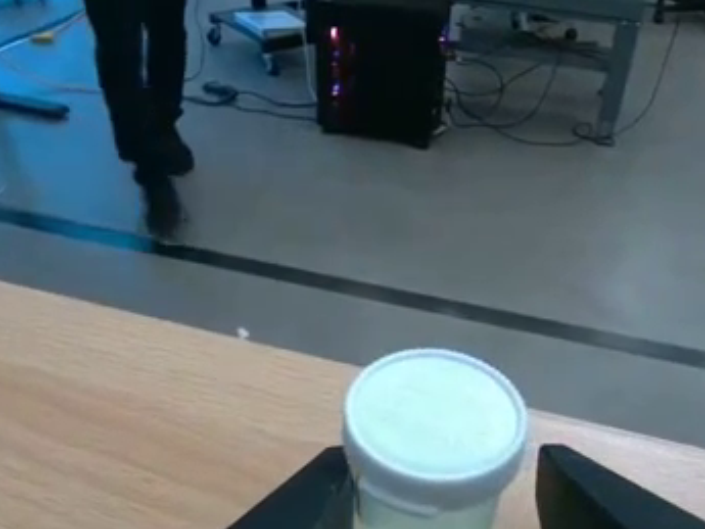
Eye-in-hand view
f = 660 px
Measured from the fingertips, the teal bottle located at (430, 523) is 0.015 m away.
